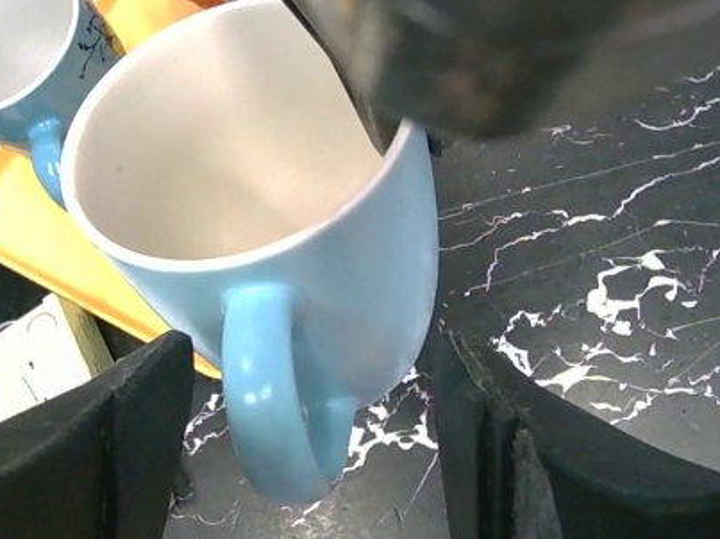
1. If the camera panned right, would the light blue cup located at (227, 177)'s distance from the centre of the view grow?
Yes.
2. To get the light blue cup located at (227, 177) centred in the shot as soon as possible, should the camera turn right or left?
Left.
